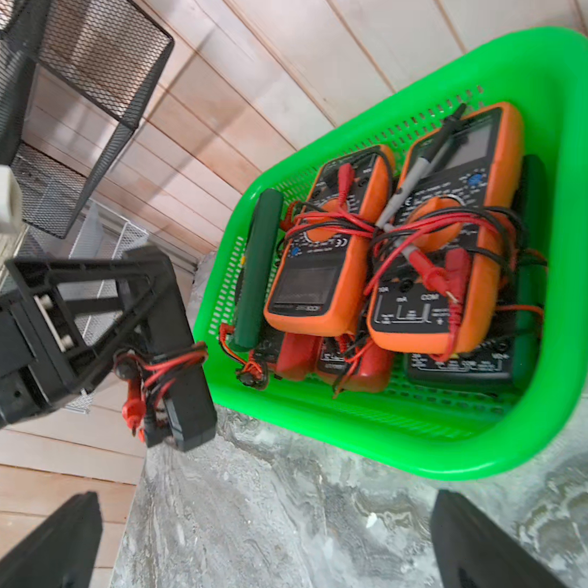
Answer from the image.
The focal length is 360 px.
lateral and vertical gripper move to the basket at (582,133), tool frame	right 15.8 centimetres, up 8.1 centimetres
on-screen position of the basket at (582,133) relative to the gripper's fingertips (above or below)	above
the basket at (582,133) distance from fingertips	22.6 centimetres
